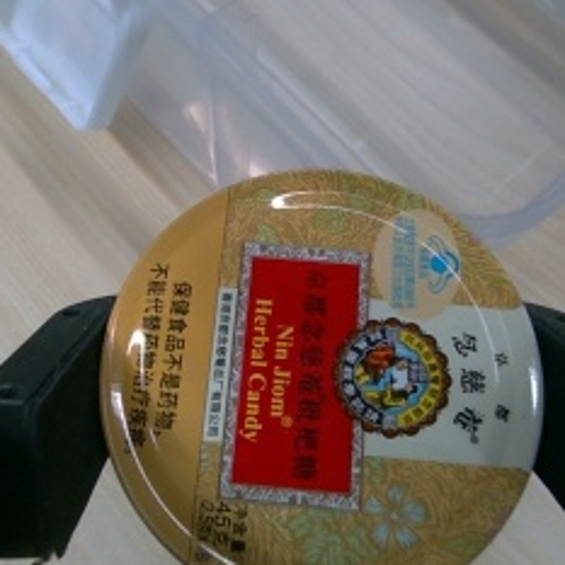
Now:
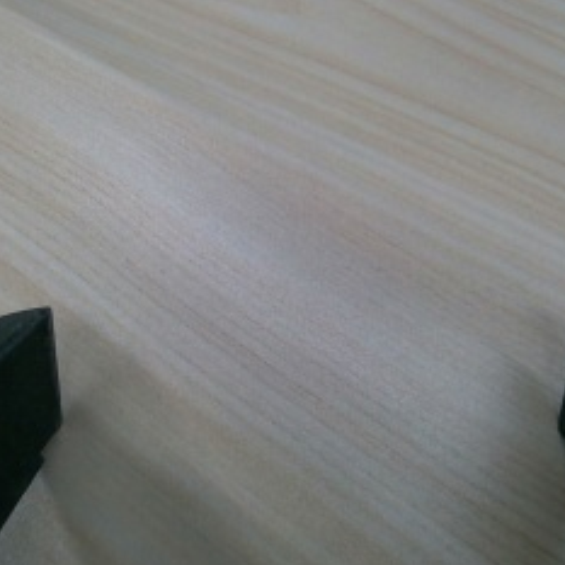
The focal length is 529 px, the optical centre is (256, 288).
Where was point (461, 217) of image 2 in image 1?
out of view
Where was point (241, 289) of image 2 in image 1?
out of view
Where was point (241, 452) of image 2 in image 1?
out of view
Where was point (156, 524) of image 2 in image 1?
out of view
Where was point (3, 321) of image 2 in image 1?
on the gripper
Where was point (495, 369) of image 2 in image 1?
out of view
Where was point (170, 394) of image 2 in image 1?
out of view
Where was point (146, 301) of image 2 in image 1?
out of view
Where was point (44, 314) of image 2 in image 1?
on the gripper
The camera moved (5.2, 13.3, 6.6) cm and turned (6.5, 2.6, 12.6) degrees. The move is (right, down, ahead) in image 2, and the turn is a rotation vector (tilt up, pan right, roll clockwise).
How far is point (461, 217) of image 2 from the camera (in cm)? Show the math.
Same point in image 1: out of view, so can't triangulate
Depth by eye ≈ 11.6 cm
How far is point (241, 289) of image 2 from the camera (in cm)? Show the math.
Same point in image 1: out of view, so can't triangulate
Depth by eye ≈ 10.8 cm
